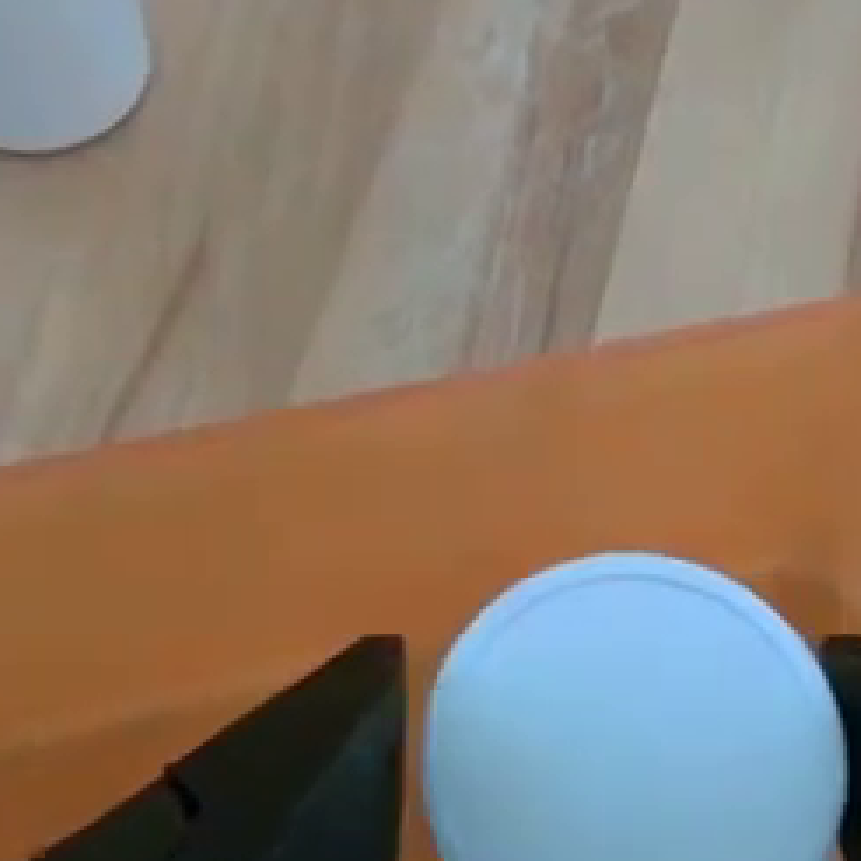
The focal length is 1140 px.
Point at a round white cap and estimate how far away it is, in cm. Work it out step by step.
Location: (628, 726)
Edges: (425, 780), (845, 780)
Size in pixels = 845 - 425 = 420 px
Physical size: about 3.4 cm
Depth = focal length * physical size / size in pixels = 1140 * 3.4 / 420 = 9.2 cm
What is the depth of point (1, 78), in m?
0.186
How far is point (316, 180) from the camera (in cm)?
20.6
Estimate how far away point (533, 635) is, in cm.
9.6
